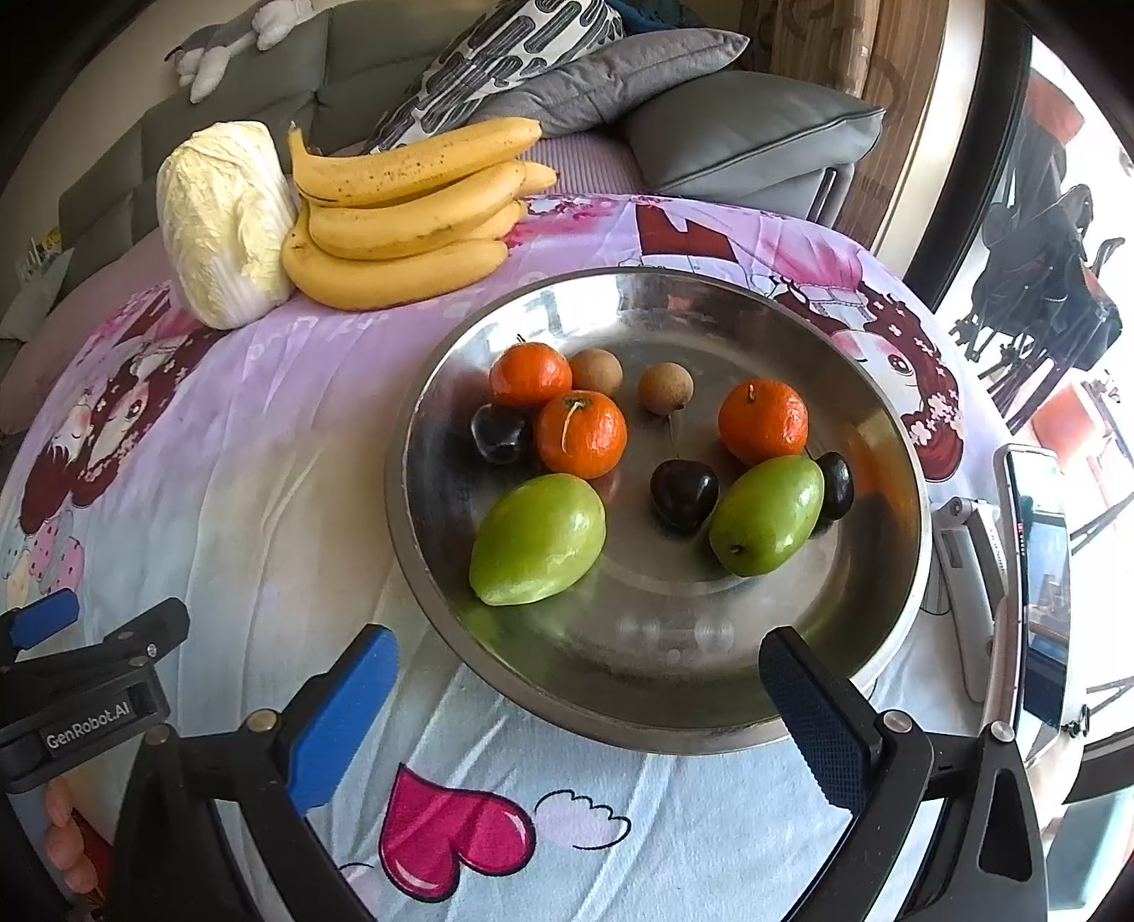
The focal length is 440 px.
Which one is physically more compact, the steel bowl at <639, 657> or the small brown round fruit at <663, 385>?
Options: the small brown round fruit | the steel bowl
the small brown round fruit

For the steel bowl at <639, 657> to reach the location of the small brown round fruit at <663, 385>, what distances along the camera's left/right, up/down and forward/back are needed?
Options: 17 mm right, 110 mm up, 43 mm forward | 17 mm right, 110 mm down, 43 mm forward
17 mm right, 110 mm up, 43 mm forward

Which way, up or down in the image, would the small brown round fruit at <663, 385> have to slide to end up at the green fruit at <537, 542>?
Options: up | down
down

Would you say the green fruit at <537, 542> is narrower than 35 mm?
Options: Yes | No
No

